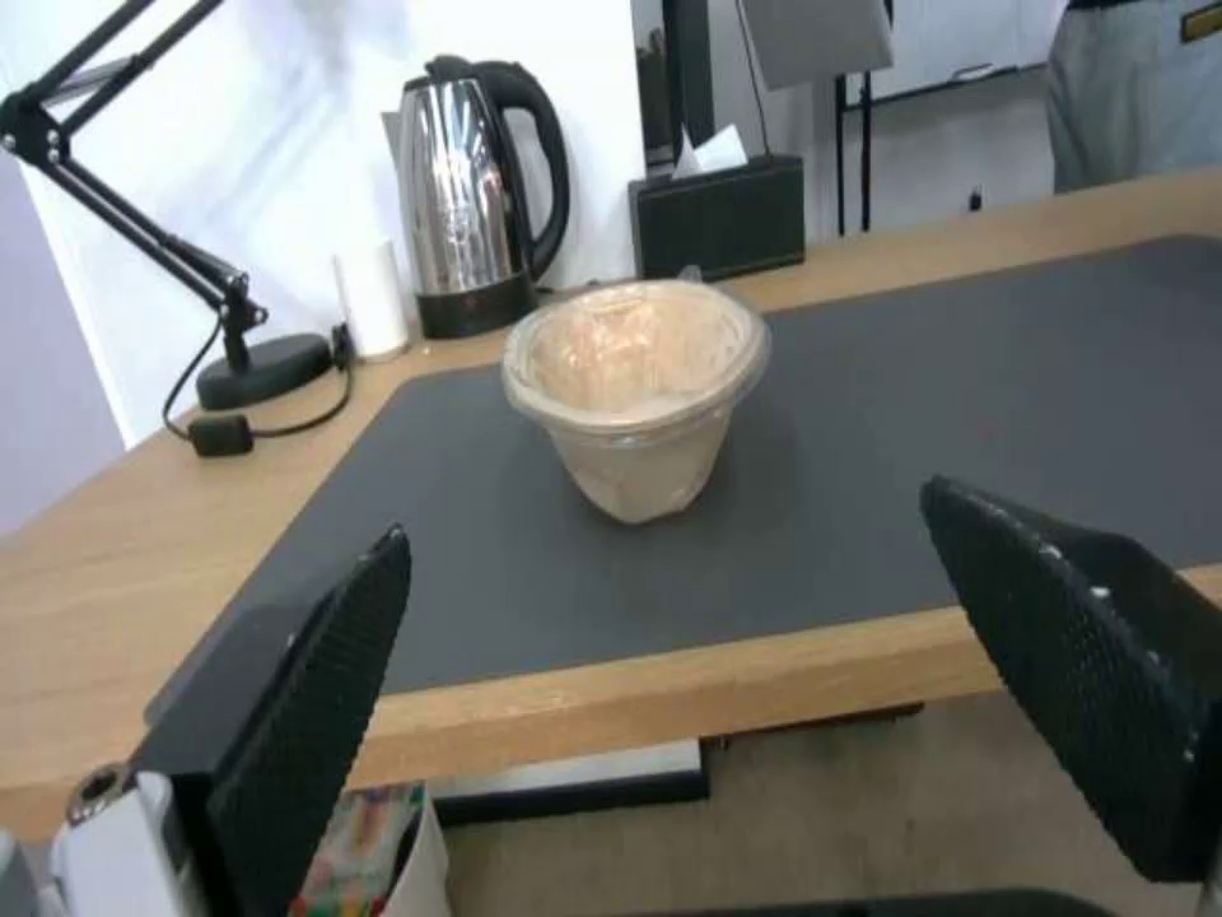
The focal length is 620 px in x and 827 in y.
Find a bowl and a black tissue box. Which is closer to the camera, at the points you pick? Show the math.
Bowl: pixel (634, 373), depth ≈ 41.0 cm
Black tissue box: pixel (732, 220), depth ≈ 70.5 cm
Depths: 41.0 < 70.5
Closer: bowl
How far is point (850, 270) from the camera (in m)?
0.66
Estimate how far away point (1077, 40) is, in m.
1.02
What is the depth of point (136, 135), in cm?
76.5
